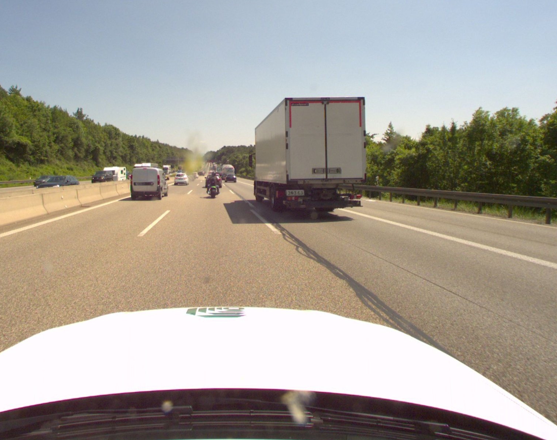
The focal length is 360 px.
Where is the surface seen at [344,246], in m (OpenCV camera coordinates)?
(1.25, 0.49, 7.73)

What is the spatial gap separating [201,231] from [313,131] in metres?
4.72

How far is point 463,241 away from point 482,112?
18735mm

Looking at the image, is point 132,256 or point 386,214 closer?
point 132,256

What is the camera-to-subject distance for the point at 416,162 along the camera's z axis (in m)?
26.9

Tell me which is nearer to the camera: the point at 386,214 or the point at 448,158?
the point at 386,214

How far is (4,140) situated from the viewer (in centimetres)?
4886

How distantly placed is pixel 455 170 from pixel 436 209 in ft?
41.0

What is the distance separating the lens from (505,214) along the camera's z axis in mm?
14212

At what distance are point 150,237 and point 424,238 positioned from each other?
6.22 metres

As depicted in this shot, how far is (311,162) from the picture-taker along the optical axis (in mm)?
11251

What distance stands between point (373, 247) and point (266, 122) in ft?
29.6

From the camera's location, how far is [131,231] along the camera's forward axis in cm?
895

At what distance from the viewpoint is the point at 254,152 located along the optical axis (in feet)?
64.6

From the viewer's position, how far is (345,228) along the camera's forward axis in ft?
32.8

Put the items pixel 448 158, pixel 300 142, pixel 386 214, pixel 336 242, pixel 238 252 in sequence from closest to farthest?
pixel 238 252
pixel 336 242
pixel 300 142
pixel 386 214
pixel 448 158

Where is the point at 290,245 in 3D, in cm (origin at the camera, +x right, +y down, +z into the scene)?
(20, 50, 770)

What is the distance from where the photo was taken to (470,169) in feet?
92.6

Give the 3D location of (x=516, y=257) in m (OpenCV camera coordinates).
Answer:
(3.95, 0.57, 7.12)

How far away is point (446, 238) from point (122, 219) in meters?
9.08

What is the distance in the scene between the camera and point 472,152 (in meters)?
24.6

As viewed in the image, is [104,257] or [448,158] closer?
[104,257]

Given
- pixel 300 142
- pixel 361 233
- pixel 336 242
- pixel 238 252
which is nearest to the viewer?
pixel 238 252
